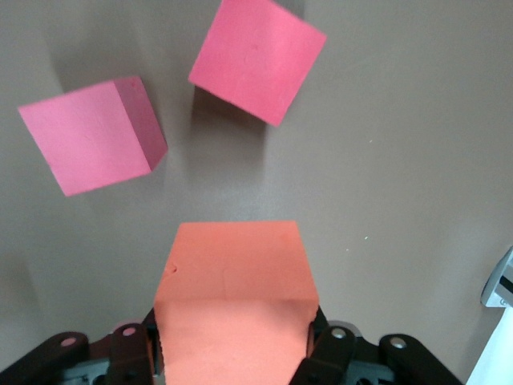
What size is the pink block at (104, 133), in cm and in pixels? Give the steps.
True span ≈ 7.8 cm
Edge pixels: (42, 152), (155, 119)
Span in the image = √((155 − 42)² + (152 − 119)²) = 118 px
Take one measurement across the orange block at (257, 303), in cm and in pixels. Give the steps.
True span ≈ 6.0 cm
Edge pixels: (155, 303), (317, 303)
Span in the image = 317 − 155 = 162 px
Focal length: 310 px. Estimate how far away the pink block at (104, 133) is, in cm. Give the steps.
Depth = focal length × true span / span in the image = 310 × 7.8 / 118 = 20.5 cm
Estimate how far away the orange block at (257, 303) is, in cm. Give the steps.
Depth = focal length × true span / span in the image = 310 × 6.0 / 162 = 11.5 cm
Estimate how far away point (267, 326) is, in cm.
11.7
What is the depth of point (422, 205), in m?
0.300
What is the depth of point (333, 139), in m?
0.265
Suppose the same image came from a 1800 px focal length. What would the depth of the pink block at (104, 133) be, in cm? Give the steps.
Depth = focal length × true span / span in the image = 1800 × 7.8 / 118 = 119.0 cm
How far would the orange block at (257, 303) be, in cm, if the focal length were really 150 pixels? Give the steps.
Depth = focal length × true span / span in the image = 150 × 6.0 / 162 = 5.6 cm
